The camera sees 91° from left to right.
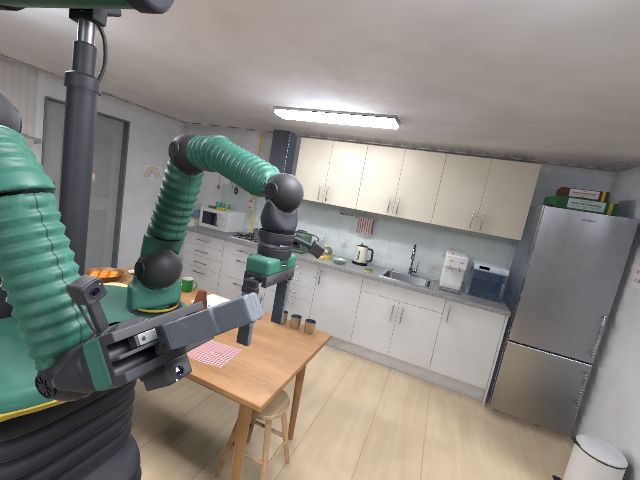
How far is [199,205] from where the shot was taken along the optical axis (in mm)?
4640

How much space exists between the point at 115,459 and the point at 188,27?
179.1cm

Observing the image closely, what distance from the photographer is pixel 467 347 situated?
288.0 centimetres

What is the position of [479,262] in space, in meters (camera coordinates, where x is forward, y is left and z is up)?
(3.126, -1.587, -0.224)

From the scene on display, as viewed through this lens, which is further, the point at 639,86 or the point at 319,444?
the point at 319,444

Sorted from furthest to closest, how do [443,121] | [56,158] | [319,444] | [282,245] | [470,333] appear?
[56,158], [470,333], [443,121], [319,444], [282,245]

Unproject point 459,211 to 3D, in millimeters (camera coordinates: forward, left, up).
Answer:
(3067, -1362, 278)

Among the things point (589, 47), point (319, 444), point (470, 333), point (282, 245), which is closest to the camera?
point (282, 245)

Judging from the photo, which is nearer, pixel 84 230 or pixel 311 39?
pixel 84 230

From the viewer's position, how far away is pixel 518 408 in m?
2.68

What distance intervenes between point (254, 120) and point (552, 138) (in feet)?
9.28

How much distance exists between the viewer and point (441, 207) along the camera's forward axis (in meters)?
3.12

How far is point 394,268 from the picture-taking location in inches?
143.98

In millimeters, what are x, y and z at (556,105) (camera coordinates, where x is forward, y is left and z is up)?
(1701, -1280, 728)

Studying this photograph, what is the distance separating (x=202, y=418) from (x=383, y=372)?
68.61 inches

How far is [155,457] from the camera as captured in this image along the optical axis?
176.7cm

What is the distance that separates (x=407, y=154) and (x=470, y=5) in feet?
7.25

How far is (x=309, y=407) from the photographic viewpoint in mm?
2410

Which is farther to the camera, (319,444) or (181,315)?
(319,444)

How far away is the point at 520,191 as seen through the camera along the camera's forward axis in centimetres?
286.8

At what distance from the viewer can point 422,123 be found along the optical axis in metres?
2.50

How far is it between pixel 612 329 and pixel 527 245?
839mm

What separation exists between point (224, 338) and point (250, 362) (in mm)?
268
